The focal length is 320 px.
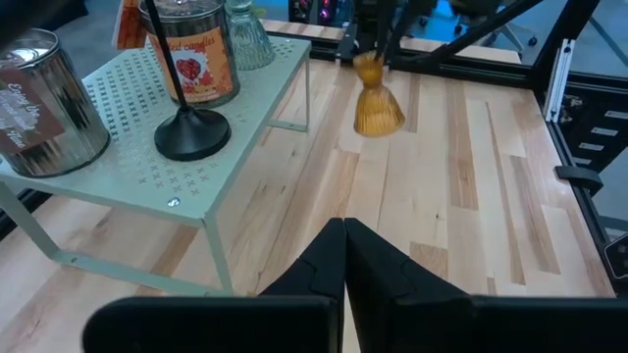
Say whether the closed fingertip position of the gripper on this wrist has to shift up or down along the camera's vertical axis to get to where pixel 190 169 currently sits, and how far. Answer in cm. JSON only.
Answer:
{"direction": "up", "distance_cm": 2.8}

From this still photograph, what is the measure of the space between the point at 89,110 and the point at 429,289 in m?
0.304

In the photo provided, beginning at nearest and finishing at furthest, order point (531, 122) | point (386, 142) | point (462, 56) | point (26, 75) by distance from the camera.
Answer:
point (26, 75) → point (386, 142) → point (531, 122) → point (462, 56)

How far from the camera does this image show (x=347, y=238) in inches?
3.46

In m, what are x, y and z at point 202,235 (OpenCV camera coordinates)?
(-0.146, 0.072, 0.405)

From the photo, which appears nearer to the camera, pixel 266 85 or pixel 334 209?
pixel 266 85

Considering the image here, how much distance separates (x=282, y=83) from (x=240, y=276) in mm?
229

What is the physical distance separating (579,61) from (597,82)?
297.7 cm

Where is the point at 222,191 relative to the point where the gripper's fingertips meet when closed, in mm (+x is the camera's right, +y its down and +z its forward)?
(-87, -9, 150)

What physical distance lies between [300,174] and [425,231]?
0.196 m

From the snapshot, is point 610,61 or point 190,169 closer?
point 190,169

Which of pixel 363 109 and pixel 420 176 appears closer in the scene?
pixel 363 109

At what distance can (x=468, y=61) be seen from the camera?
716 millimetres

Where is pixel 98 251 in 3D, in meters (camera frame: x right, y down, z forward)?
(-0.267, 0.088, 0.386)

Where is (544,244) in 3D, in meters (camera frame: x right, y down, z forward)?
(0.294, 0.084, 0.406)

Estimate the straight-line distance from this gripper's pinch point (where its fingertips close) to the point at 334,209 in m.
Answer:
0.331

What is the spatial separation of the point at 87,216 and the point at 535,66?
2.762 feet

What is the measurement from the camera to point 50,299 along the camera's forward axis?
0.344 meters

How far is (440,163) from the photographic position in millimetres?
508

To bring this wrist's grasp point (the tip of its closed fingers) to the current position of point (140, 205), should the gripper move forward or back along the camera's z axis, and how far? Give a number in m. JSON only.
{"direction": "forward", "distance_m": 0.134}

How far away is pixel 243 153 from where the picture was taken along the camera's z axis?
290 millimetres

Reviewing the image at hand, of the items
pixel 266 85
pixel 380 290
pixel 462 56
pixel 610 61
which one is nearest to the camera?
pixel 380 290

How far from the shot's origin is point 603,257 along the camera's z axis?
388 mm

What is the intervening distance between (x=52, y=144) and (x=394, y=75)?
626mm

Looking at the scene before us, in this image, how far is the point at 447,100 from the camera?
635 millimetres

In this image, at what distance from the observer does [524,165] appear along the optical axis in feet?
1.668

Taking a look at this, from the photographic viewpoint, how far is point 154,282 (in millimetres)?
359
